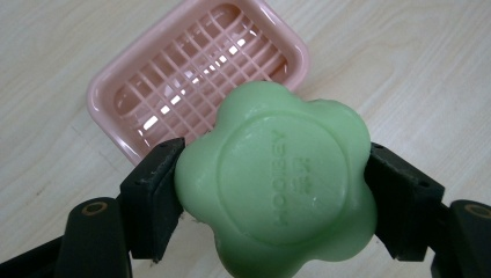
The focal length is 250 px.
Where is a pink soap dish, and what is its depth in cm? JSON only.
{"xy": [158, 92], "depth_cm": 16.6}
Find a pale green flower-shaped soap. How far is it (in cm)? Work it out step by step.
Pixel: (270, 182)
Edges: (177, 187), (362, 171)
Apparent size = √((362 − 177)² + (187 − 171)²) = 186 px
True size ≈ 5.7 cm
Depth = focal length × true size / apparent size = 250 × 5.7 / 186 = 7.7 cm
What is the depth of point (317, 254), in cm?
7.5
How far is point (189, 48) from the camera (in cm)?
17.1
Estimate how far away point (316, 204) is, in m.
0.072
